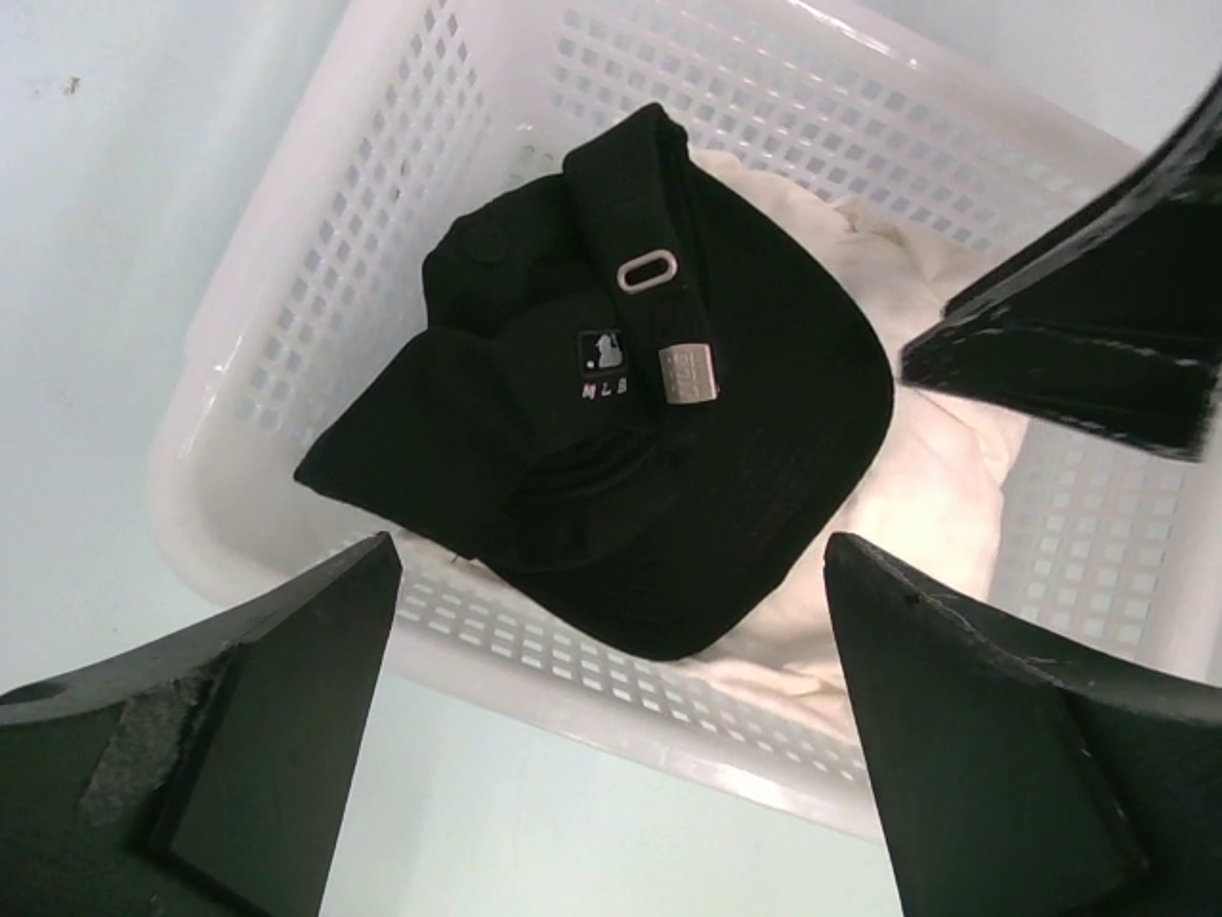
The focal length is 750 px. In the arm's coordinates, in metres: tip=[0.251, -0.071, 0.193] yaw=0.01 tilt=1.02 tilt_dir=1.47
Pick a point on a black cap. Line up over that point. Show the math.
Black cap: at (631, 461)
Going straight down, the gripper lands at: (575, 568)
Error right in the picture ≈ 0.018 m
Error up in the picture ≈ 0.036 m
Picture right, in the arm's axes = (cos(yaw), sin(yaw)) = (cos(0.01), sin(0.01)) = (1.000, 0.010)
Picture up, in the arm's axes = (-sin(yaw), cos(yaw)) = (-0.010, 1.000)
Move = error right × picture right + error up × picture up = 0.018 × (1.000, 0.010) + 0.036 × (-0.010, 1.000) = (0.018, 0.036) m
Goal = tip + move = (0.251, -0.071) + (0.018, 0.036) = (0.269, -0.035) m
Distance to move = √(0.018² + 0.036²) = 0.040 m
Lined up before the move (within 0.02 m)? 0.040 ≥ 0.02, so no
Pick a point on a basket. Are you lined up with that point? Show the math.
Basket: at (289, 287)
Going straight down, the gripper lands at: (575, 568)
Error right in the picture ≈ -0.089 m
Error up in the picture ≈ 0.084 m
Picture right, in the arm's axes = (cos(yaw), sin(yaw)) = (cos(0.01), sin(0.01)) = (1.000, 0.010)
Picture up, in the arm's axes = (-sin(yaw), cos(yaw)) = (-0.010, 1.000)
Move = error right × picture right + error up × picture up = -0.089 × (1.000, 0.010) + 0.084 × (-0.010, 1.000) = (-0.090, 0.083) m
Goal = tip + move = (0.251, -0.071) + (-0.090, 0.083) = (0.161, 0.012) m
Distance to move = √((-0.090)² + 0.083²) = 0.122 m
Lined up (within 0.02 m)? 0.122 ≥ 0.02, so no
